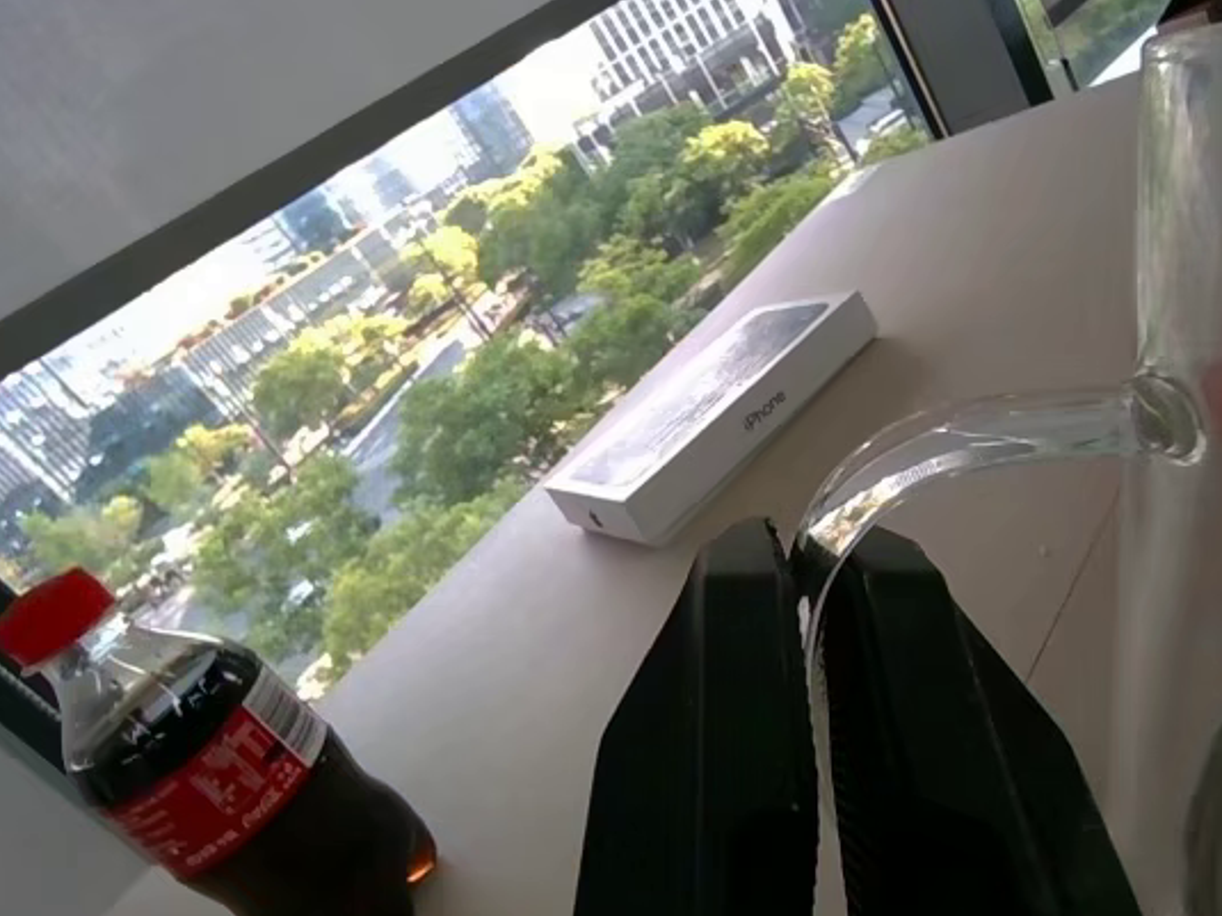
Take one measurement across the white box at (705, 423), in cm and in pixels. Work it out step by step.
Actual size: about 18.6 cm
Endpoints: (584, 527), (857, 295)
Size in pixels = sqrt((857 - 584)^2 + (527 - 295)^2) = 358 px
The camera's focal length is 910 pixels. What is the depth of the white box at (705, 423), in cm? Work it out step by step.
Depth = focal length * actual size / size in pixels = 910 * 18.6 / 358 = 47.3 cm
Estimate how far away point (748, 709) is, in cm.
6.5
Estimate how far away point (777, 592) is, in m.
0.08
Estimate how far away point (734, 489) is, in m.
0.43
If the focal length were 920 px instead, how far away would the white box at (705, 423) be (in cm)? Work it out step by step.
Depth = focal length * actual size / size in pixels = 920 * 18.6 / 358 = 47.8 cm
